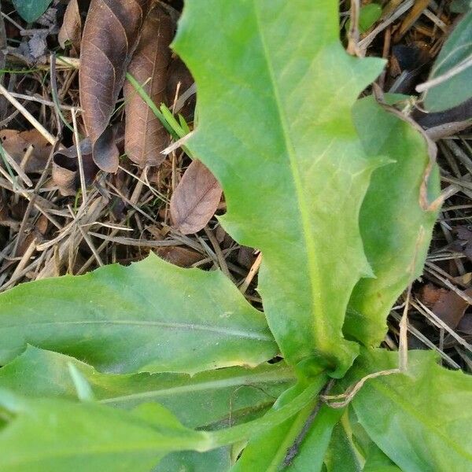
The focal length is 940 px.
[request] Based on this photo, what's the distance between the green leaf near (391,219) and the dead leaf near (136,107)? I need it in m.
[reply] 0.099 m
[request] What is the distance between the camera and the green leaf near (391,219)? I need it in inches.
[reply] 10.6 in
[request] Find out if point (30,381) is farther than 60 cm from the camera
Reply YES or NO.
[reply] NO
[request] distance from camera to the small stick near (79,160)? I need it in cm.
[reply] 32.0 cm
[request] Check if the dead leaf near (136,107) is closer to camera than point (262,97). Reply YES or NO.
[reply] NO
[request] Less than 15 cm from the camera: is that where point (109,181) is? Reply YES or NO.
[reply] NO
